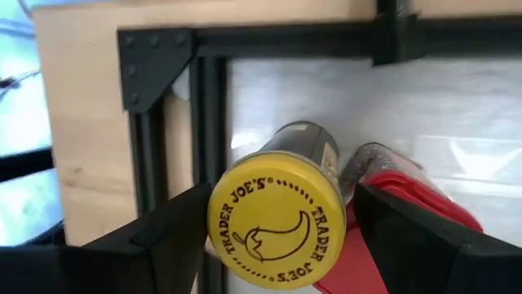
Operator: In the wrist view, how should the gripper be shifted to sit in line with the black frame rail at (400, 37)?
Robot: right 0.062m / up 0.063m
Operator: How big is the sideways gap from the hand to the yellow lid, and which way?
Robot: left 0.006m
Operator: Tell me the along-axis distance from the gripper's tips to the black frame rail at (400, 37).
Robot: about 0.054m
